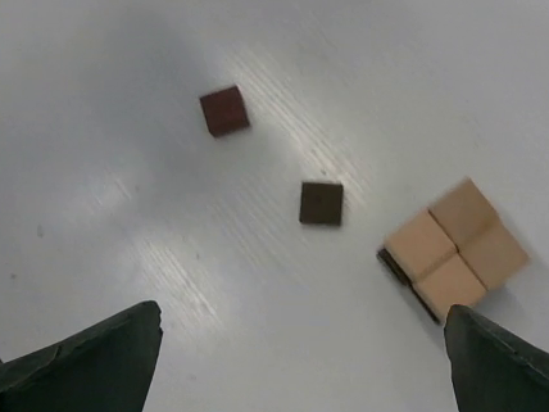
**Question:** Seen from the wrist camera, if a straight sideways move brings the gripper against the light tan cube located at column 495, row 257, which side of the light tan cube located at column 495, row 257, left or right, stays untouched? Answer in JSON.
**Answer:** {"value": "right"}

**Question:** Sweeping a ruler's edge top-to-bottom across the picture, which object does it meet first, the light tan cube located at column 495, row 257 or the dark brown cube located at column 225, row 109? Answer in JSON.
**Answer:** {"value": "the dark brown cube"}

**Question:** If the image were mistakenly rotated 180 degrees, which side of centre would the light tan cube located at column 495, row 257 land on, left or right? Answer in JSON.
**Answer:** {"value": "left"}

